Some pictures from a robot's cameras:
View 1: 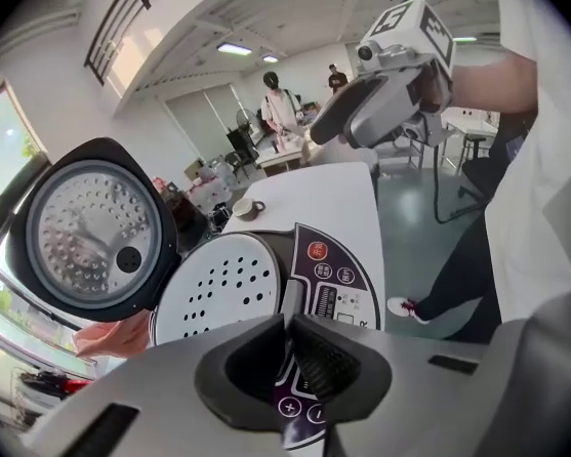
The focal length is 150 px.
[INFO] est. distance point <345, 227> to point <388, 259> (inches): 40.6
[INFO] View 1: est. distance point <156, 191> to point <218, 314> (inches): 10.3
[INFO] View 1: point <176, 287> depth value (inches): 9.9
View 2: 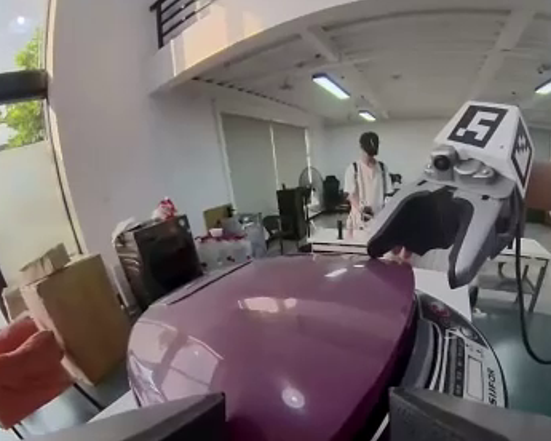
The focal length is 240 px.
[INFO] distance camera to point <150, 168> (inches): 119.2
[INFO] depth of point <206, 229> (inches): 150.1
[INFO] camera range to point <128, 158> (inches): 109.2
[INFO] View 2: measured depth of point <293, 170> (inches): 243.7
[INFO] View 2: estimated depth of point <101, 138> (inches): 97.9
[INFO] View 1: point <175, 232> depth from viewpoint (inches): 11.3
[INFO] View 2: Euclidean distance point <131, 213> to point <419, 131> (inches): 244.3
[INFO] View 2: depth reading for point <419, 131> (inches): 212.1
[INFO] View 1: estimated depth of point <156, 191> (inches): 9.9
